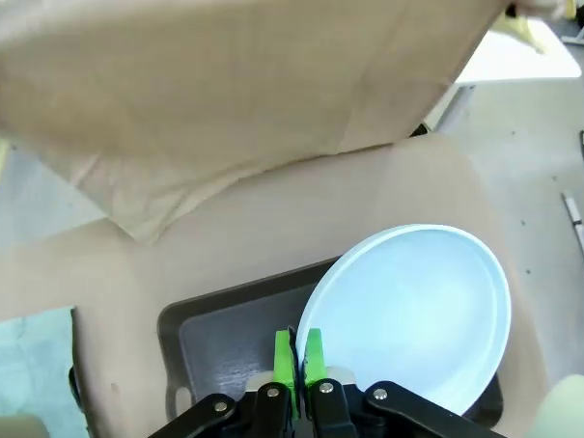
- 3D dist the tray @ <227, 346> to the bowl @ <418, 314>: 31 centimeters
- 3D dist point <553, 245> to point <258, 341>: 168 centimeters
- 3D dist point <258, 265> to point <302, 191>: 12 centimeters
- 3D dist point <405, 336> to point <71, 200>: 148 centimeters
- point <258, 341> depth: 41 centimeters
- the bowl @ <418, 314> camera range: 15 centimeters
